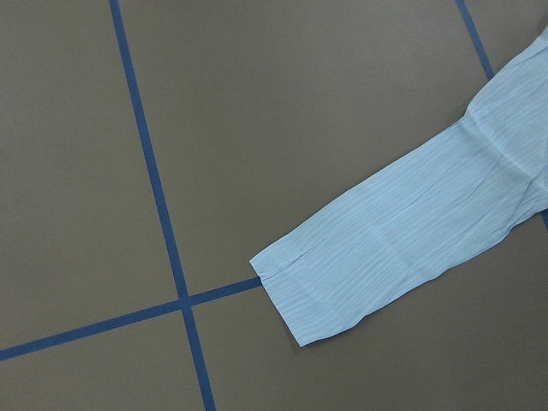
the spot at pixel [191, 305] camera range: 39.3 cm
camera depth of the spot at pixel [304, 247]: 40.9 cm
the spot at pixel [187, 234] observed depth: 40.6 cm
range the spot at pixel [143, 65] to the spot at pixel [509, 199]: 42.6 cm
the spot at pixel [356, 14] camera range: 46.4 cm
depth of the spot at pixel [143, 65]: 43.7 cm
